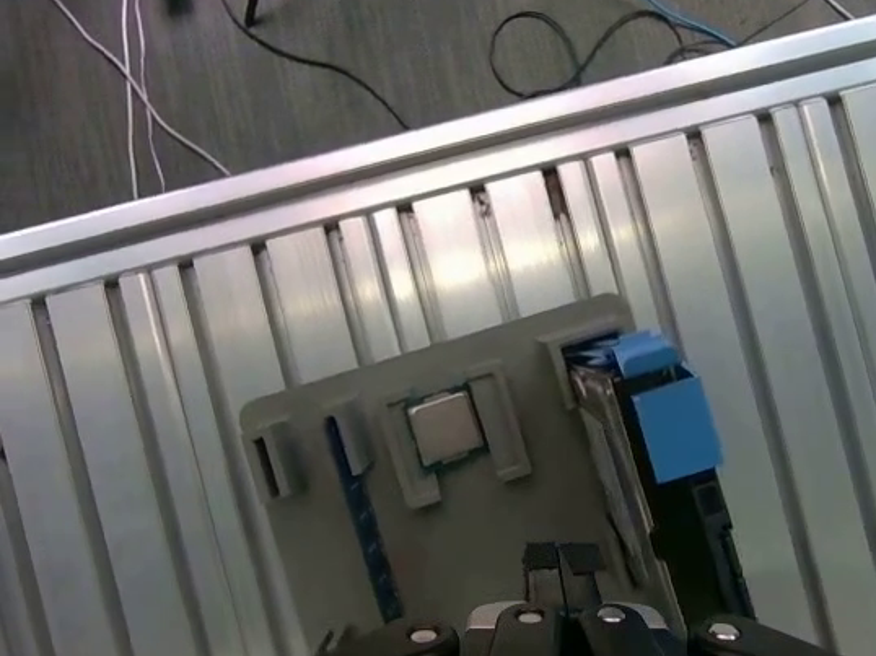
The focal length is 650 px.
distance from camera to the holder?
332 millimeters.

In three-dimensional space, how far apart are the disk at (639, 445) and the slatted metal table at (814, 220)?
224 millimeters.

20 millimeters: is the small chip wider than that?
Yes.

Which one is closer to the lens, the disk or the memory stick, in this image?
The disk.

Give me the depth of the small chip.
321 millimeters.

